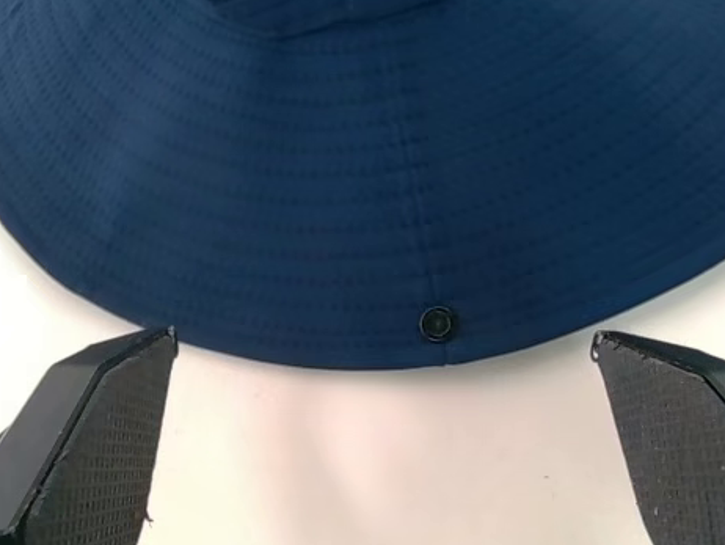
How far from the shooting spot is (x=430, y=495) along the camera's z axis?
154mm

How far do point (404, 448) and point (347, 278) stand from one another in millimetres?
46

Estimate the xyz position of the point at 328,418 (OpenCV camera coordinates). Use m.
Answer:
(-0.009, 0.038, 0.158)

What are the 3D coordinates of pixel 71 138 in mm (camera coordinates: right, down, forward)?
(-80, -37, 167)

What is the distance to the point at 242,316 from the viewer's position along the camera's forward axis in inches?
6.05

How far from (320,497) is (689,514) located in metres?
0.100

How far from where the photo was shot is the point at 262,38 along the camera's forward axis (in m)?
0.158

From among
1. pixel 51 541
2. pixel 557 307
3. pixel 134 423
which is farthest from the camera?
pixel 557 307

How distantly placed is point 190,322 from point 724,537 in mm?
120

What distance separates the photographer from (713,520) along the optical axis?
73 millimetres

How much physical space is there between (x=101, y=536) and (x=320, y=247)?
3.66 inches

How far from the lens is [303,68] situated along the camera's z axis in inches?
6.11

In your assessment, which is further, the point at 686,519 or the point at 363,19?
the point at 363,19

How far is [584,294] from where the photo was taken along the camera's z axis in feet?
0.475

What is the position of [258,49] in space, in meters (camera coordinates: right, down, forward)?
(-0.026, -0.056, 0.157)

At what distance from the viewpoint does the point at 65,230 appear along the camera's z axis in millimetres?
164

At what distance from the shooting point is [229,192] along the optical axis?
15.5 cm

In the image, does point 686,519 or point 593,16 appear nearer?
point 686,519

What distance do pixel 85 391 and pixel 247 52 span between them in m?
0.113

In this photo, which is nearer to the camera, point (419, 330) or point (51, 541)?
point (51, 541)

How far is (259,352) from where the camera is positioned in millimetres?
154

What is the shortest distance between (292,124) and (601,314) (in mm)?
86

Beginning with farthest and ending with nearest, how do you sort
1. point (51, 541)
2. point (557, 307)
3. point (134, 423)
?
1. point (557, 307)
2. point (134, 423)
3. point (51, 541)
